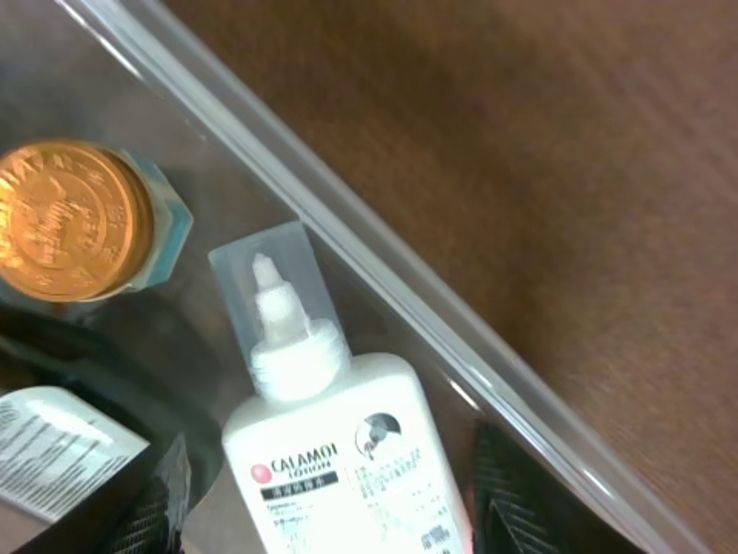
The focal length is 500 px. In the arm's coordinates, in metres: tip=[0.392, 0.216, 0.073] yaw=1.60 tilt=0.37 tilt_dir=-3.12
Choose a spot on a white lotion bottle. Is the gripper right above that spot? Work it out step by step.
White lotion bottle: at (337, 439)
Where the gripper would land: (309, 391)
Error right in the picture ≈ 0.008 m
Error up in the picture ≈ -0.012 m
Picture right, in the arm's axes = (cos(yaw), sin(yaw)) = (cos(1.60), sin(1.60)) = (-0.029, 1.000)
Picture up, in the arm's axes = (-sin(yaw), cos(yaw)) = (-1.000, -0.029)
Move = error right × picture right + error up × picture up = 0.008 × (-0.029, 1.000) + (-0.012) × (-1.000, -0.029) = (0.012, 0.008) m
Goal = tip + move = (0.392, 0.216) + (0.012, 0.008) = (0.404, 0.224) m
Length of the move = √(0.012² + 0.008²) = 0.014 m
Lined up (within 0.02 m)? 0.014 < 0.02, so yes
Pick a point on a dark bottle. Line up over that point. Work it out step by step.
Dark bottle: at (45, 447)
Where the gripper would land: (309, 391)
Error right in the picture ≈ -0.066 m
Error up in the picture ≈ -0.010 m
Picture right, in the arm's axes = (cos(yaw), sin(yaw)) = (cos(1.60), sin(1.60)) = (-0.029, 1.000)
Picture up, in the arm's axes = (-sin(yaw), cos(yaw)) = (-1.000, -0.029)
Move = error right × picture right + error up × picture up = -0.066 × (-0.029, 1.000) + (-0.010) × (-1.000, -0.029) = (0.012, -0.066) m
Goal = tip + move = (0.392, 0.216) + (0.012, -0.066) = (0.404, 0.150) m
Length of the move = √(0.012² + (-0.066)²) = 0.067 m
Already lined up (within 0.02 m)? 0.067 ≥ 0.02, so no
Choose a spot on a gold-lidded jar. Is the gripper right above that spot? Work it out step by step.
Gold-lidded jar: at (62, 220)
Where the gripper would land: (309, 391)
Error right in the picture ≈ -0.059 m
Error up in the picture ≈ 0.047 m
Picture right, in the arm's axes = (cos(yaw), sin(yaw)) = (cos(1.60), sin(1.60)) = (-0.029, 1.000)
Picture up, in the arm's axes = (-sin(yaw), cos(yaw)) = (-1.000, -0.029)
Move = error right × picture right + error up × picture up = -0.059 × (-0.029, 1.000) + 0.047 × (-1.000, -0.029) = (-0.045, -0.060) m
Goal = tip + move = (0.392, 0.216) + (-0.045, -0.060) = (0.347, 0.156) m
Length of the move = √((-0.045)² + (-0.060)²) = 0.075 m
Lined up (within 0.02 m)? 0.075 ≥ 0.02, so no
